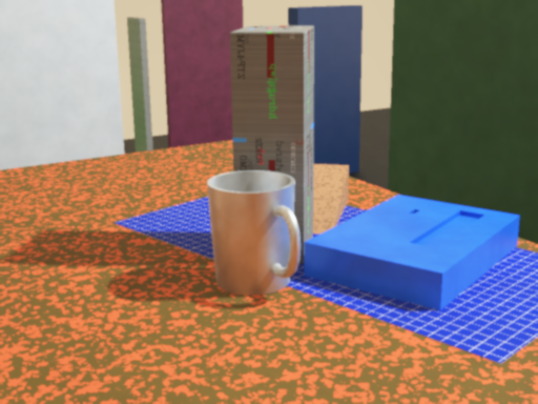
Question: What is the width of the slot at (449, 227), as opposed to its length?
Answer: 2.9 cm

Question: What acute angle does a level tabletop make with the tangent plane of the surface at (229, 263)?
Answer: 86°

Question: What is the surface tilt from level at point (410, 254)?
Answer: 0°

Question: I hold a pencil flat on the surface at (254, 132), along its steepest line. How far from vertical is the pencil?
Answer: 0°

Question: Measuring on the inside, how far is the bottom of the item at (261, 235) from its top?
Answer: 9.5 cm

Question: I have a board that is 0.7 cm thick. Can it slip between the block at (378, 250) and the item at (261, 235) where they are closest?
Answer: yes

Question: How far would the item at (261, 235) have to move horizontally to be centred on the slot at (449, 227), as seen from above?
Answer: 21.2 cm

